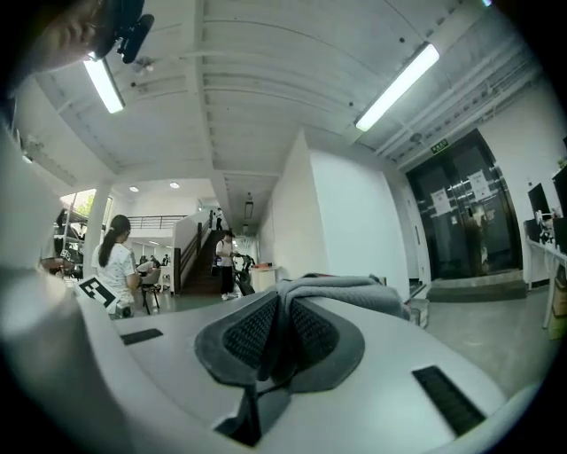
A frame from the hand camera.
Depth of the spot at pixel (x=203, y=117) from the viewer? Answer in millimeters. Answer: The spot at pixel (x=203, y=117) sits about 1162 mm away.
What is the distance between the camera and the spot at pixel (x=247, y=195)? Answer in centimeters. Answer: Estimated at 351.8 cm.
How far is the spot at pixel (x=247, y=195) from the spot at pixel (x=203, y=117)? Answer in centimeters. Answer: Roughly 239.5 cm.
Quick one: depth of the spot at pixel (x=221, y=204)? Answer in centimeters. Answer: I'd estimate 343.3 cm.
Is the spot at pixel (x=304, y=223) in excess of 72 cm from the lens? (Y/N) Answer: Y
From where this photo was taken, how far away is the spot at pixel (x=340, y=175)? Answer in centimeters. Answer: The depth is 151.7 cm.
